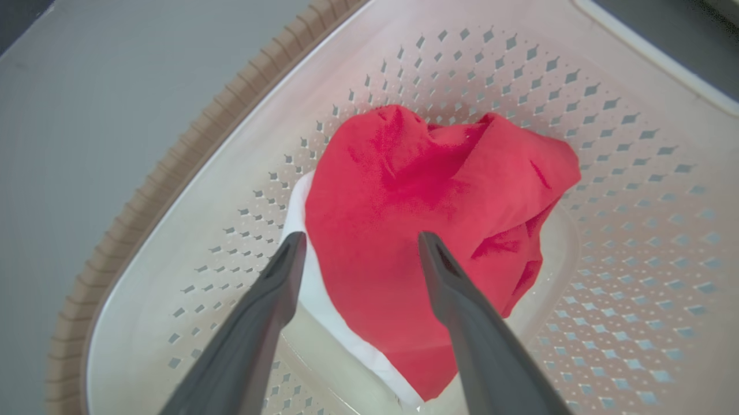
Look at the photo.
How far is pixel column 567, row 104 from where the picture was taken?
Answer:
approximately 15.5cm
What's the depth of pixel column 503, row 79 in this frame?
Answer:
approximately 16.5cm
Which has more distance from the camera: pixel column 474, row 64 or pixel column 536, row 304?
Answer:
pixel column 536, row 304
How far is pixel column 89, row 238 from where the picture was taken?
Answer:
approximately 30.5cm
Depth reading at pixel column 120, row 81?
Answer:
approximately 33.4cm
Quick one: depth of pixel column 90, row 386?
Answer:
approximately 10.9cm
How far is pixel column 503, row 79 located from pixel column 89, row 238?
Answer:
approximately 43.8cm
